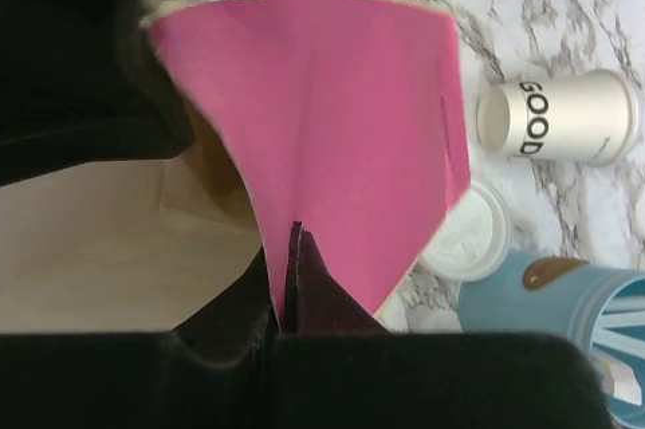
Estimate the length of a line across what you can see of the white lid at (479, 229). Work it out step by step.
Physical size ≈ 8.4 cm
Edges: (449, 277), (499, 199)
Size in pixels = √((499 − 449)² + (277 − 199)²) = 93 px
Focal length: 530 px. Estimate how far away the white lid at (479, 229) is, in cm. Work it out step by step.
Depth = focal length × physical size / size in pixels = 530 × 8.4 / 93 = 47.9 cm
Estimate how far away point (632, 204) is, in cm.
55.1
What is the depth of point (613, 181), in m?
0.545
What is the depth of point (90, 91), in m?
0.104
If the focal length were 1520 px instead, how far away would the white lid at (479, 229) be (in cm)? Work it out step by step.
Depth = focal length × physical size / size in pixels = 1520 × 8.4 / 93 = 137.3 cm
